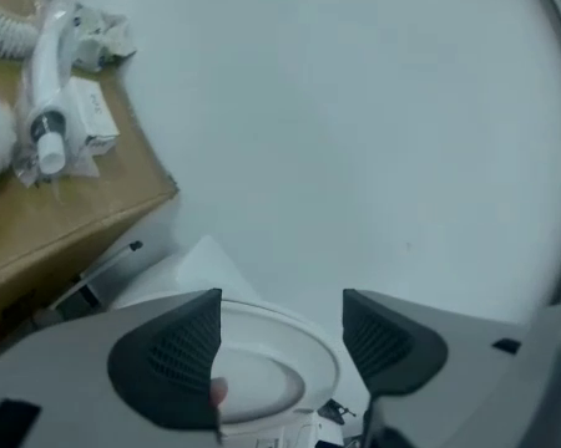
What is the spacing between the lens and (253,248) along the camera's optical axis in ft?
1.40

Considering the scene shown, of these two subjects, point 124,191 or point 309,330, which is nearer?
point 309,330

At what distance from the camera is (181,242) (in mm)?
423

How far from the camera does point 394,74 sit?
0.29 meters

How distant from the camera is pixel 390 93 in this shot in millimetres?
305

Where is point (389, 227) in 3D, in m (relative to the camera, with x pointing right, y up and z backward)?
(0.255, -0.011, -0.408)

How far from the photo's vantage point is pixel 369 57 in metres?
0.28

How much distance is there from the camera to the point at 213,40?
0.27 meters

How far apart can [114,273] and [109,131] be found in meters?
0.48

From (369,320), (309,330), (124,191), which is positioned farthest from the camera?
(124,191)

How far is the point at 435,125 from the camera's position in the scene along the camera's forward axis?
32.1 cm

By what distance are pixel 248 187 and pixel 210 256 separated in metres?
0.17

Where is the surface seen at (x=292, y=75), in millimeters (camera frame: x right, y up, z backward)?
(24, 288, -299)

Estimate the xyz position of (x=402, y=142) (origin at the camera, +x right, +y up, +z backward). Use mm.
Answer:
(263, 170, -340)

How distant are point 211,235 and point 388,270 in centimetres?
44.9

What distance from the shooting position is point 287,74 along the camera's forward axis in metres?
0.30

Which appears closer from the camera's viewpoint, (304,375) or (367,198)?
(304,375)

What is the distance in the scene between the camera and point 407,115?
0.32m

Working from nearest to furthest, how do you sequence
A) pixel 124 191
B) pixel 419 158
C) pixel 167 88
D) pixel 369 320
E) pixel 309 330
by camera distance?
pixel 369 320 < pixel 309 330 < pixel 124 191 < pixel 167 88 < pixel 419 158

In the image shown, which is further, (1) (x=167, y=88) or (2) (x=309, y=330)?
(1) (x=167, y=88)

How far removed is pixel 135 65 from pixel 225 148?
308 millimetres

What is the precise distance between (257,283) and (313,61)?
51.0 cm

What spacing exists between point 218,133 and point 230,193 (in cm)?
12.5
